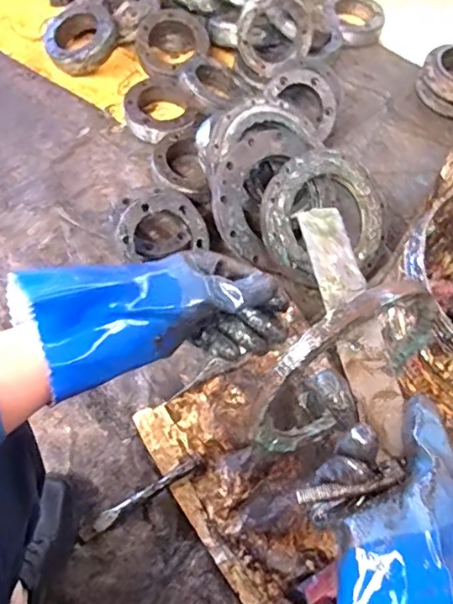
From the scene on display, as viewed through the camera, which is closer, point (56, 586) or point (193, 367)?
point (56, 586)

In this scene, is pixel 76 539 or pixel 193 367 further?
pixel 193 367

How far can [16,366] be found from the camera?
37.6 centimetres

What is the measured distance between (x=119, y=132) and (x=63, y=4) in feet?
1.304

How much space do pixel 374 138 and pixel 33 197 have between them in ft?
2.331

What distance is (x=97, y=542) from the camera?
74.6 centimetres

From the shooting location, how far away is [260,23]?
3.901 feet

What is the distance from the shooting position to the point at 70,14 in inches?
49.70

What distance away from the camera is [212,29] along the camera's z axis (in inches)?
47.28

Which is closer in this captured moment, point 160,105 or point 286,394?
point 286,394

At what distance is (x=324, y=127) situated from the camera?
1.087 m

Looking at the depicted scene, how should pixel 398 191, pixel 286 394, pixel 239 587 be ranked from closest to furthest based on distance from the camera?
1. pixel 239 587
2. pixel 286 394
3. pixel 398 191

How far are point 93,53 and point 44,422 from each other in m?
0.801

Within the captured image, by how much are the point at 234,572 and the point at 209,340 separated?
409mm

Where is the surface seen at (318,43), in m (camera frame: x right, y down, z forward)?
(0.206, -0.565, 1.220)

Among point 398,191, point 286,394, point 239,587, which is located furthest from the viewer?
point 398,191

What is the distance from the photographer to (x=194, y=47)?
124.1 centimetres

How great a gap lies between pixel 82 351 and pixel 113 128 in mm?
870

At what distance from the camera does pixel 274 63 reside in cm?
118.5

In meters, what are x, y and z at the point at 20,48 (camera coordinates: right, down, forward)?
(-0.466, -0.571, 1.294)

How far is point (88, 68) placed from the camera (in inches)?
47.64

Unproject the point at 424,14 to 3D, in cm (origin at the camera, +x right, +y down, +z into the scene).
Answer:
(52.1, -74.7, 144.2)

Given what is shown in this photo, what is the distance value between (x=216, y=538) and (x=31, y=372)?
0.484 m
